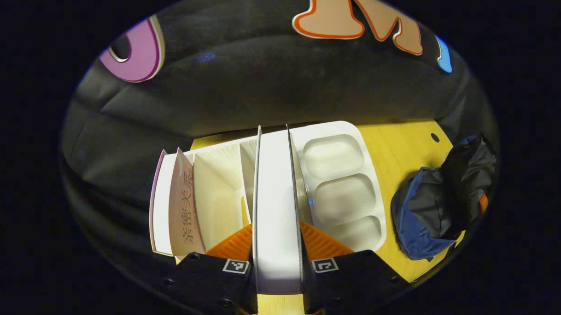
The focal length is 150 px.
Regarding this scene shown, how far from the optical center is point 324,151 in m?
0.22

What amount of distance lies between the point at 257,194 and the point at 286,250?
6.2cm

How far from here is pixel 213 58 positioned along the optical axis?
0.592 ft

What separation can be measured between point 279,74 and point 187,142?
41.7 centimetres

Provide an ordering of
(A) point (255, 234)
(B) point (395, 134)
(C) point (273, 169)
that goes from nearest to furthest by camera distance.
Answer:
1. (A) point (255, 234)
2. (C) point (273, 169)
3. (B) point (395, 134)

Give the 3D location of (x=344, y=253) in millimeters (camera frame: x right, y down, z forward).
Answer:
(43, 74, 74)

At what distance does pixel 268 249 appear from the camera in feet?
0.30

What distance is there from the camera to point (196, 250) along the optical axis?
134mm

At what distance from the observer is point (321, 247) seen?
3.38 inches

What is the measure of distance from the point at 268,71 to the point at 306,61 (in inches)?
2.92

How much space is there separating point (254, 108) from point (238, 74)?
0.384ft

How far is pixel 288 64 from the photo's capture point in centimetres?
22.4

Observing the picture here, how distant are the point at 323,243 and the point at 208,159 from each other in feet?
0.77

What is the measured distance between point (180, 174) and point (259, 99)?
0.808 feet

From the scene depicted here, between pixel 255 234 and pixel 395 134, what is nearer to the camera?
pixel 255 234

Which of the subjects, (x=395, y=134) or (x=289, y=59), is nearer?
(x=289, y=59)

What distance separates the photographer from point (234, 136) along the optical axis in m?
0.48

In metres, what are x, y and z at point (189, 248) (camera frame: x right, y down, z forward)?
(-0.110, 0.124, 0.121)

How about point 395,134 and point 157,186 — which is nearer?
point 157,186

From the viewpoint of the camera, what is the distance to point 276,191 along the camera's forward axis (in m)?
0.13

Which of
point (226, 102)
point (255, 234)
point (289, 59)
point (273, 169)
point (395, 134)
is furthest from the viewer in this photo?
point (395, 134)

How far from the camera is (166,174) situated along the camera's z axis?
14.4 cm

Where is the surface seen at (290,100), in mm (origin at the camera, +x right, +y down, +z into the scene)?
(23, -152, 330)
